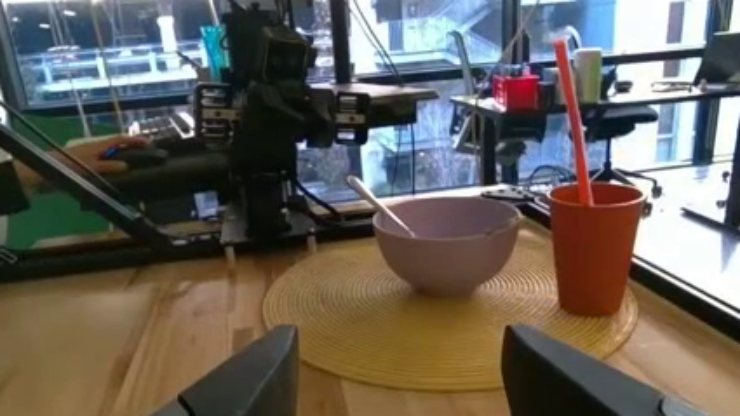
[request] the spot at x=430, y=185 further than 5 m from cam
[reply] no
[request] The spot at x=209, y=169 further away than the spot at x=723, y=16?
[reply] no
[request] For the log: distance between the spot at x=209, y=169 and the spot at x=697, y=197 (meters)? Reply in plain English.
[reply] I get 3.26 m.
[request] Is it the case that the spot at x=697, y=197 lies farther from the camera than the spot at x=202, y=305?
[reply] yes
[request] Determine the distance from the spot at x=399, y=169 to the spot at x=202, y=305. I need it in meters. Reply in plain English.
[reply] It comes to 3.05 m.
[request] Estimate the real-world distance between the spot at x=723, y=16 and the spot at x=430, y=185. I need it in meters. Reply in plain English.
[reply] Best guess: 2.18 m.
